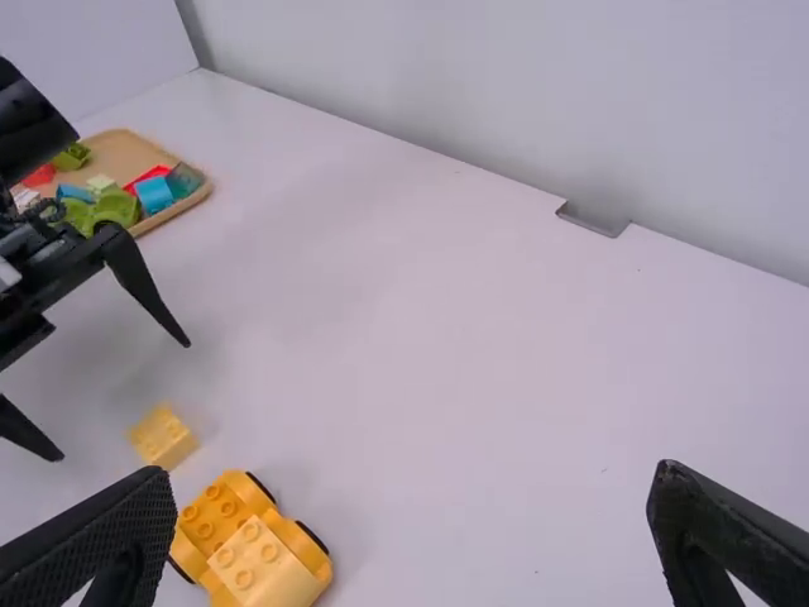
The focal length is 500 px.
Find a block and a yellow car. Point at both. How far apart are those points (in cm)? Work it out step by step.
Block: pixel (164, 441), depth ≈ 32.6 cm
Yellow car: pixel (234, 546), depth ≈ 25.6 cm
Offset across the image ≈ 7.9 cm
Depth offset = 32.6 − 25.6 = 7.0 cm
Distance = √(offset across the image² + depth offset²) = √(7.9² + 7.0²) = 10.6 cm
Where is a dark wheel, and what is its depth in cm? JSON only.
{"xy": [301, 525], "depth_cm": 27.5}
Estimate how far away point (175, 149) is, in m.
0.657
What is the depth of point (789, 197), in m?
0.383
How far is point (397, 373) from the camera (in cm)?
37.1
